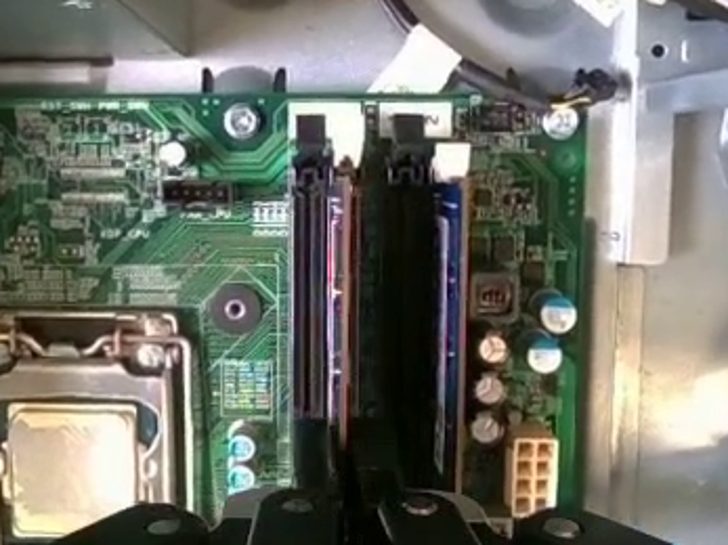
**Which of point [334, 369] or point [217, 460] is the shorter distance from the camera?**
point [334, 369]

**depth from camera for point [13, 216]**
approximately 18.4 cm

**Pick the farther one: point [439, 349] or point [613, 290].**
point [613, 290]

**In this image, is point [84, 418] over 40 cm away from the camera?**
nope

**Work out how far point [651, 93] is from the camera's viewpoint.**
approximately 18.9 cm

**How far is point [613, 290] located from point [217, 460]?**
approximately 10.5 cm

**What's the 3D distance point [334, 369] to point [439, 349]?**
approximately 2.4 cm

